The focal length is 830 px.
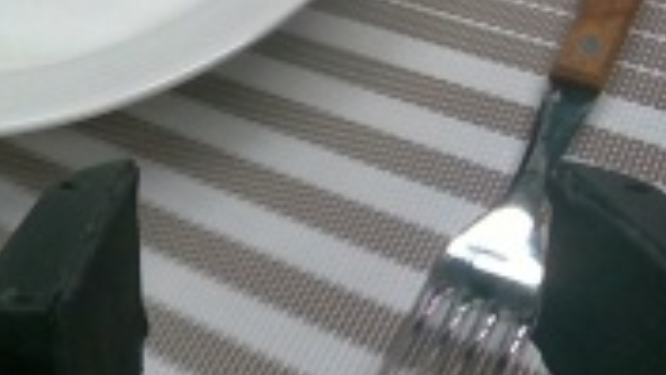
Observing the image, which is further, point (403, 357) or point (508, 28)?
point (508, 28)

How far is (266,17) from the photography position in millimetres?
195

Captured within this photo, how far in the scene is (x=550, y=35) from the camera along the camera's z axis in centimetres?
22.6

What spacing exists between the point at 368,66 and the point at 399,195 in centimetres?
4.4

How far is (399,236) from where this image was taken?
0.634 ft

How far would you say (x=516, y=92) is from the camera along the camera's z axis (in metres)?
0.216

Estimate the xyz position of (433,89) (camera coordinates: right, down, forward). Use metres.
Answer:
(0.026, -0.026, 0.219)

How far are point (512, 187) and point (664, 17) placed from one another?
71 millimetres

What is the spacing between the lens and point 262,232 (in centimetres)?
19.7

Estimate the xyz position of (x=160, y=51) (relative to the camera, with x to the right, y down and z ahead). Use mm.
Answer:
(-42, -33, 198)

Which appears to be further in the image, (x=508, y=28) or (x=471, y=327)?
(x=508, y=28)

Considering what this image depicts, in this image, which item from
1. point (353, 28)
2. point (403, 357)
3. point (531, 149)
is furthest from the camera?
point (353, 28)

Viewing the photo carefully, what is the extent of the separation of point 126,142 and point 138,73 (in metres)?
0.032

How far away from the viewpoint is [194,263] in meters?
0.194

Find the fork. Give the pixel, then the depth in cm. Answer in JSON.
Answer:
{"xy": [550, 130], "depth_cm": 20.7}

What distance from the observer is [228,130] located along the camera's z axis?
0.216 meters

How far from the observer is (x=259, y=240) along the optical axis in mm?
195

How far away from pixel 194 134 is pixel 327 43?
0.047m
